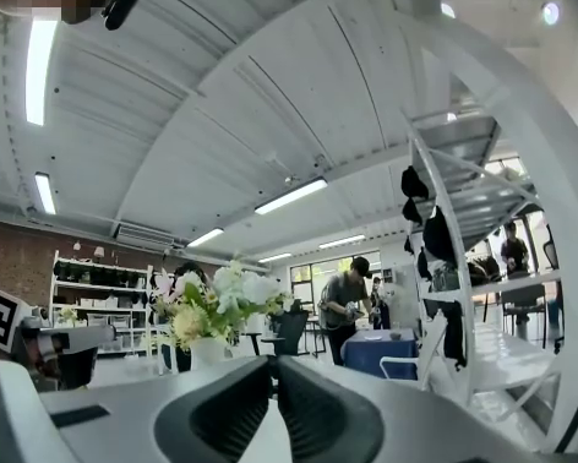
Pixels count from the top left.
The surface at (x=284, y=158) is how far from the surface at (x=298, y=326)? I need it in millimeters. 2138 mm
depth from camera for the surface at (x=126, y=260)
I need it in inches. 133.4 in
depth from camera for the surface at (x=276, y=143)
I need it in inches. 90.0 in
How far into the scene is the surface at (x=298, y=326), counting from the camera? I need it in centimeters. 173.9 cm
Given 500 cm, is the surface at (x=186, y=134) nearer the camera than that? yes
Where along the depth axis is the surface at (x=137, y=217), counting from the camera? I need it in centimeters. 330.7 cm
